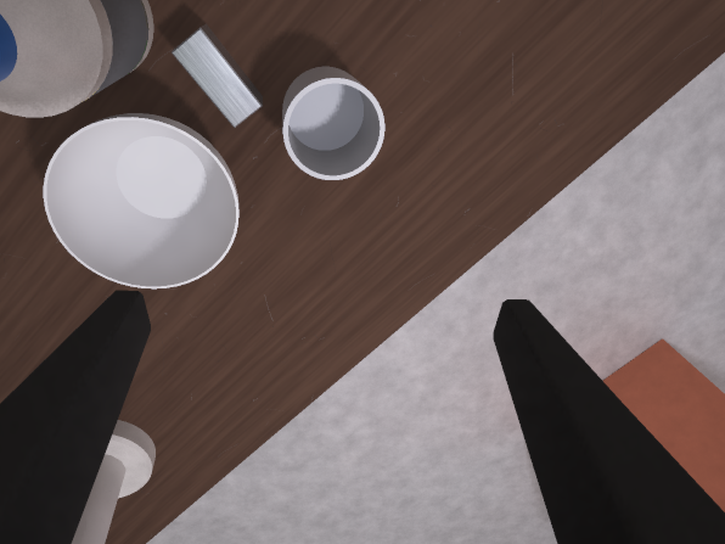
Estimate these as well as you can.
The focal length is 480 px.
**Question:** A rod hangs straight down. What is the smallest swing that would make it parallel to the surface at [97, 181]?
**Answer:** 36 degrees

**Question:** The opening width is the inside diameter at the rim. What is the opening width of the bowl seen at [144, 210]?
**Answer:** 107 millimetres

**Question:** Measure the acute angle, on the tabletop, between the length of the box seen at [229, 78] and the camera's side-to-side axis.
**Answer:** 56 degrees

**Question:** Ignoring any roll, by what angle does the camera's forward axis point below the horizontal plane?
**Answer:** 57 degrees

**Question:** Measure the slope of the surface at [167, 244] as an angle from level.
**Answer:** 58 degrees

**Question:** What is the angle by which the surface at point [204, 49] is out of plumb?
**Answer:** 89 degrees

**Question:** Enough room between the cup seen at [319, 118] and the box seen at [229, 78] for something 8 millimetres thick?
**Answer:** yes

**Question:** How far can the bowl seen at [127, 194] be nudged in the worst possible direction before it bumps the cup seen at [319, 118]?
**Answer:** 37 millimetres

